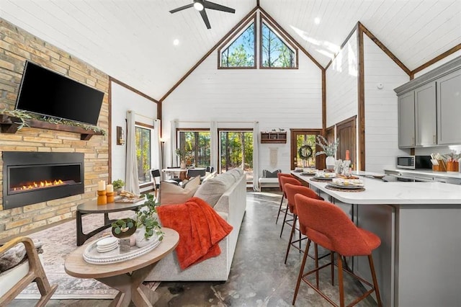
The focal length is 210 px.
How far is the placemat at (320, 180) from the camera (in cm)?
257.6
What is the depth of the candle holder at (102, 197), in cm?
288.7
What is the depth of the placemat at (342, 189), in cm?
178.9
